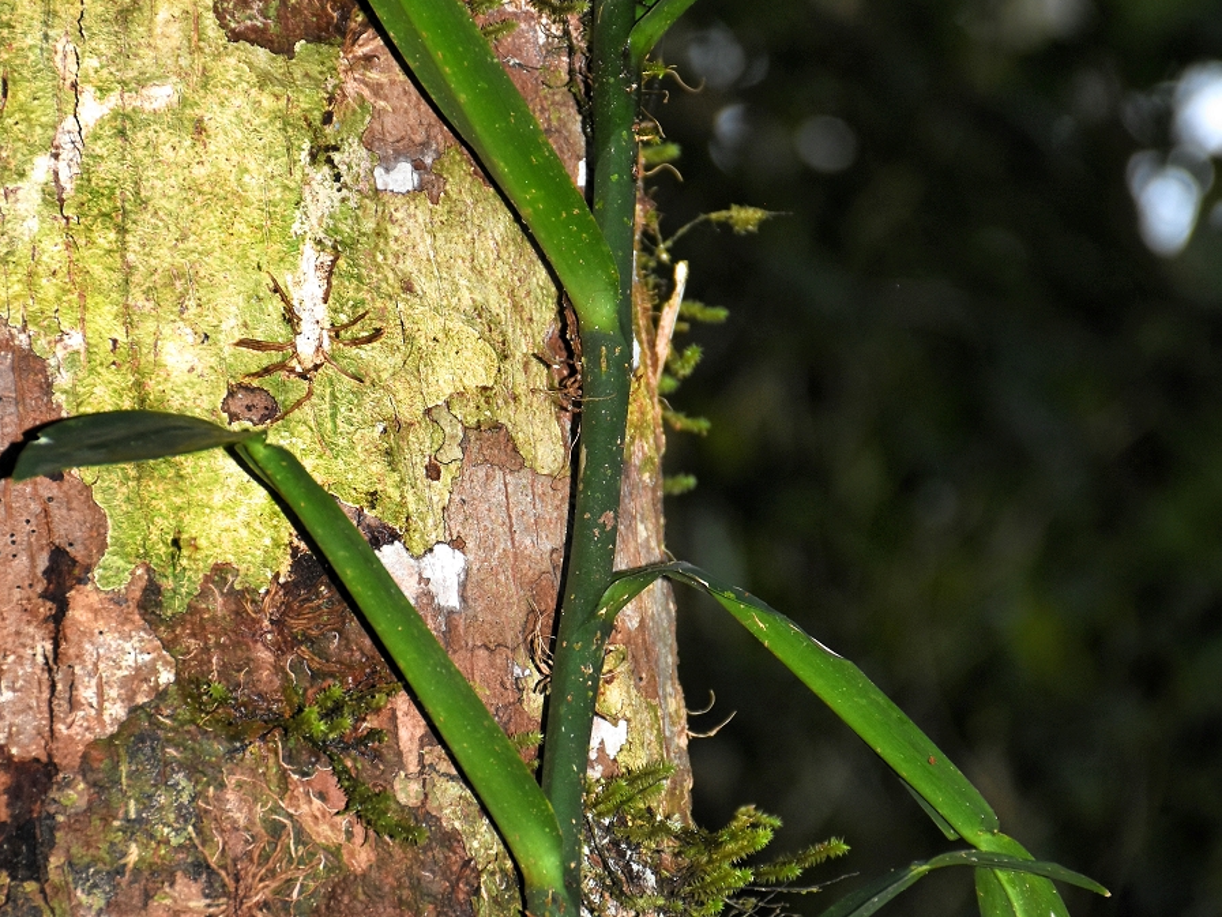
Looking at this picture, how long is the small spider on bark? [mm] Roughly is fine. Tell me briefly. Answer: Roughly 29 mm at its longest.
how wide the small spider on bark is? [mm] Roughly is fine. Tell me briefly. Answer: About 20 mm, judging by the image.
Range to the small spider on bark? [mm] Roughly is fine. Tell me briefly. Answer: The small spider on bark sits about 360 mm away.
